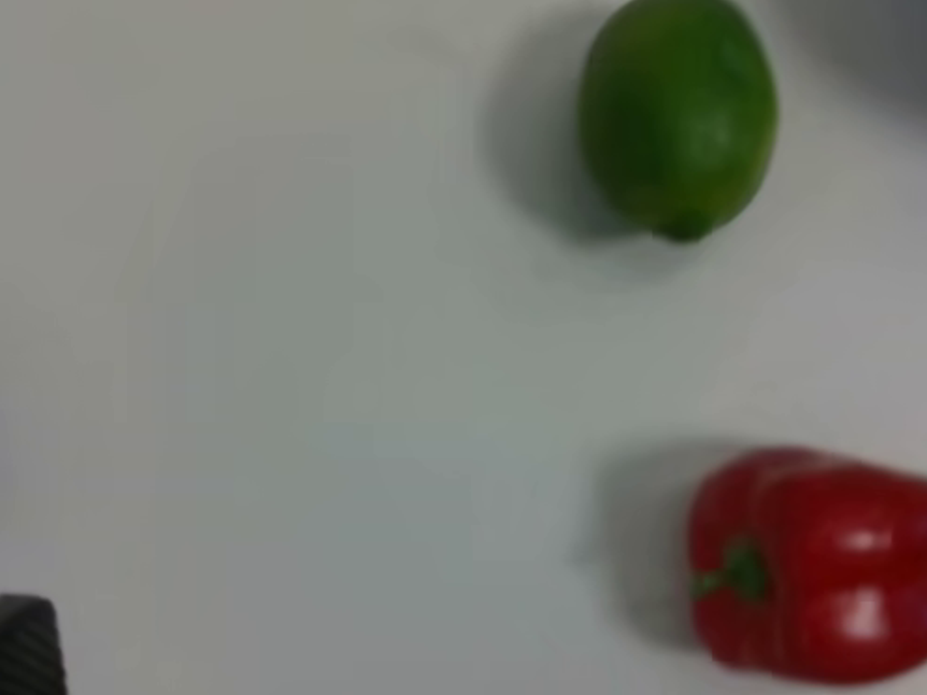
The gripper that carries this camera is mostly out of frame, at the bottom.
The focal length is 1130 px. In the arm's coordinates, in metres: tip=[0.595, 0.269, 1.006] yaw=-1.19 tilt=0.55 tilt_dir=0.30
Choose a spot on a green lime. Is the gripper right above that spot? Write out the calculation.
Green lime: at (679, 107)
Going straight down, the gripper lands at: (452, 602)
Gap right in the picture ≈ 0.063 m
Gap up in the picture ≈ 0.139 m
Picture right, in the arm's axes = (cos(yaw), sin(yaw)) = (cos(-1.19), sin(-1.19)) = (0.372, -0.928)
Picture up, in the arm's axes = (-sin(yaw), cos(yaw)) = (0.928, 0.372)
Move = gap right × picture right + gap up × picture up = 0.063 × (0.372, -0.928) + 0.139 × (0.928, 0.372) = (0.152, -0.007) m
New position = tip + move = (0.595, 0.269) + (0.152, -0.007) = (0.747, 0.262) m
Distance to move = √(0.152² + (-0.007)²) = 0.152 m
Lined up (within 0.02 m)? 0.152 ≥ 0.02, so no
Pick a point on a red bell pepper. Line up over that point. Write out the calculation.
Red bell pepper: at (840, 568)
Going straight down, the gripper lands at: (452, 602)
Gap right in the picture ≈ 0.105 m
Gap up in the picture ≈ 0.011 m
Picture right, in the arm's axes = (cos(yaw), sin(yaw)) = (cos(-1.19), sin(-1.19)) = (0.372, -0.928)
Picture up, in the arm's axes = (-sin(yaw), cos(yaw)) = (0.928, 0.372)
Move = gap right × picture right + gap up × picture up = 0.105 × (0.372, -0.928) + 0.011 × (0.928, 0.372) = (0.049, -0.093) m
New position = tip + move = (0.595, 0.269) + (0.049, -0.093) = (0.644, 0.176) m
Distance to move = √(0.049² + (-0.093)²) = 0.105 m
Already lined up (within 0.02 m)? 0.105 ≥ 0.02, so no
